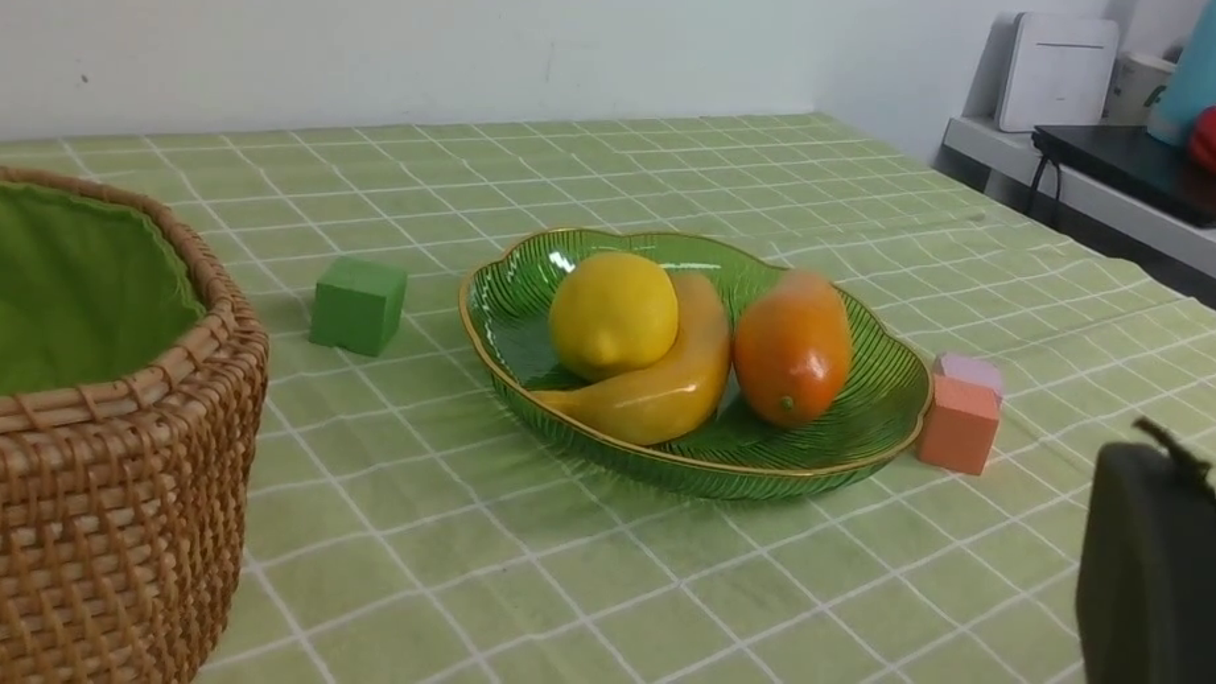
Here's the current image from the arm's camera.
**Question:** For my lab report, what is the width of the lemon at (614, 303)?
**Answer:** About 6.5 cm

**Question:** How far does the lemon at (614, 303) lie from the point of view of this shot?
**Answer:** About 58.8 cm

